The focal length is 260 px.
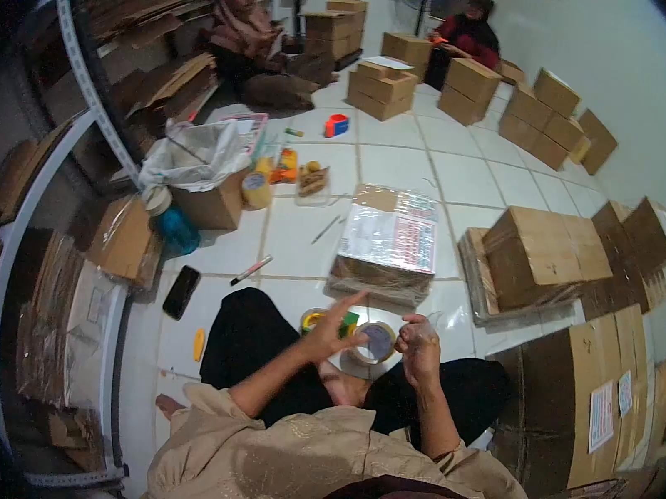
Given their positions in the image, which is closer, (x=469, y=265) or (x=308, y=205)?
(x=469, y=265)

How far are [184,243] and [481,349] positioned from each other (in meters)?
0.946

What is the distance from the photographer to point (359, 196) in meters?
0.647

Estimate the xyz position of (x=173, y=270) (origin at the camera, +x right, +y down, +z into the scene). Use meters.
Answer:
(-0.511, 0.067, 0.702)

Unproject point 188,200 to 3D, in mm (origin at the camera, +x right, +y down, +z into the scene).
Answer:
(-407, -136, 633)

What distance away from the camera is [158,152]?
592 millimetres

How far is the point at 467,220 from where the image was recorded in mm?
837

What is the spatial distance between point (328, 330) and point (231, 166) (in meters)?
0.515

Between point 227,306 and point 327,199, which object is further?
point 327,199

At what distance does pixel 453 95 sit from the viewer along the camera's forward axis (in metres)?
1.062

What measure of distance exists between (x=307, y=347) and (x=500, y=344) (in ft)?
1.955

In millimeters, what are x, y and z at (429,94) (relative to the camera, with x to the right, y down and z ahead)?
(541, -885, 1192)

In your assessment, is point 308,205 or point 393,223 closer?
point 393,223

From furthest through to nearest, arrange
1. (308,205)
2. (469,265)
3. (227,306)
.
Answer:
(308,205)
(469,265)
(227,306)

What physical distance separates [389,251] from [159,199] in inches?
23.62

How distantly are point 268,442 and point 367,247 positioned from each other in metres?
0.431

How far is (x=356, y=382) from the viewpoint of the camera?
1.757ft

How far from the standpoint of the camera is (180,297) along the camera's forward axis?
2.165 ft

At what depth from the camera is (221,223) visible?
2.436ft

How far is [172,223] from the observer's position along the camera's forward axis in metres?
0.636

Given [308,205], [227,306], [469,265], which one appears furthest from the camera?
[308,205]

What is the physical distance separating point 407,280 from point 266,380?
1.209 feet

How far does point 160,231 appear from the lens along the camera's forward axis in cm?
61.8
